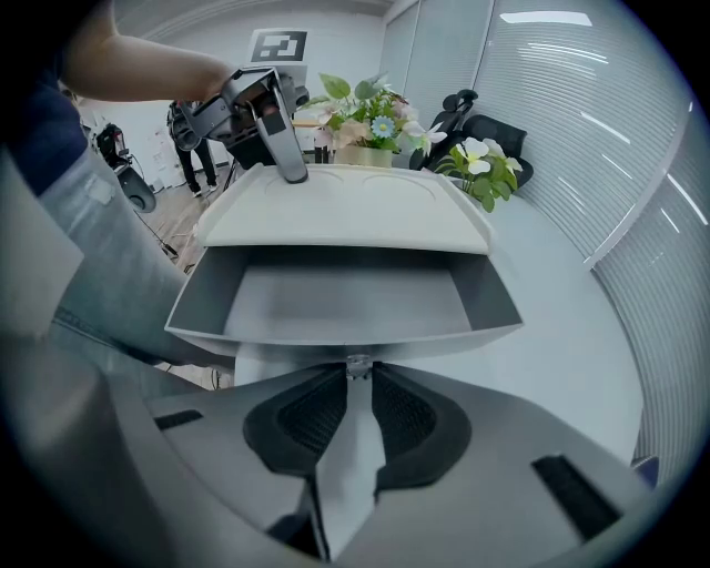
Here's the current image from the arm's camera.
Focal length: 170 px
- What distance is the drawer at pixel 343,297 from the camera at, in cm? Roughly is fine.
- 16 centimeters
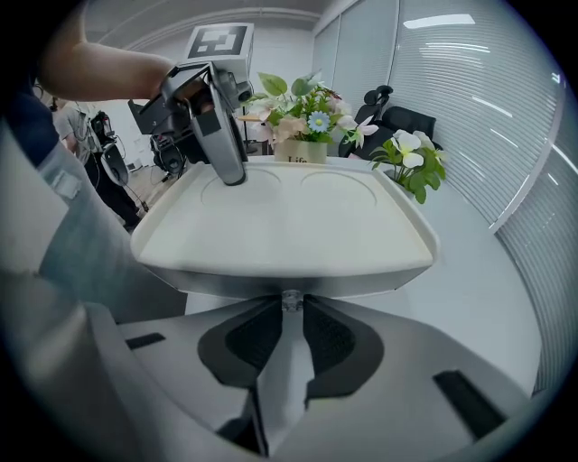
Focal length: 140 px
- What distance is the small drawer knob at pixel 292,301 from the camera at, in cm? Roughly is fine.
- 10 centimeters
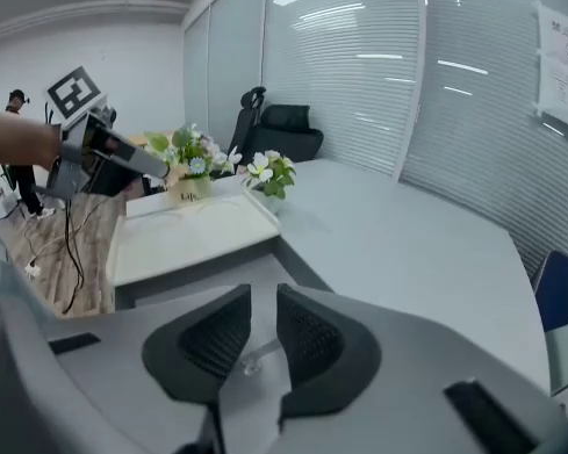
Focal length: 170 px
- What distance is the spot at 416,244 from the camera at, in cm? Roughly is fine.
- 38 centimeters
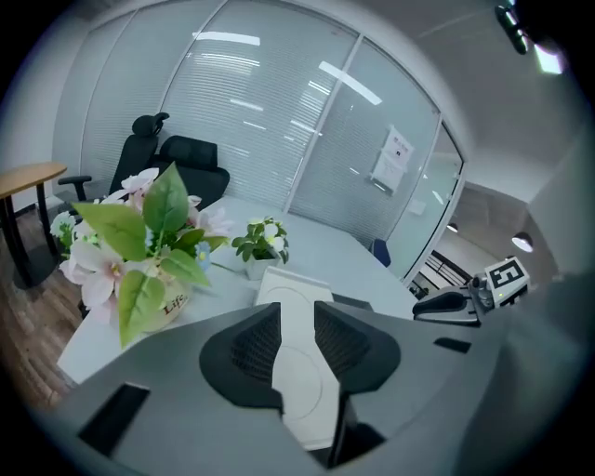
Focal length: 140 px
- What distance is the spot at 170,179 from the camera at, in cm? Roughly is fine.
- 11 centimeters
